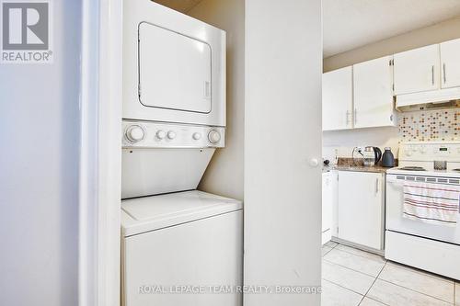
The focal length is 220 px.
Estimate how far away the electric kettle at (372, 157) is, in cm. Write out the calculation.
Endpoints: (372, 146), (372, 166)
True span: about 27.1 cm
Apparent span = 166 - 146 = 20 px
Distance = focal length * true span / apparent span = 220 * 27.1 / 20 = 298.1 cm
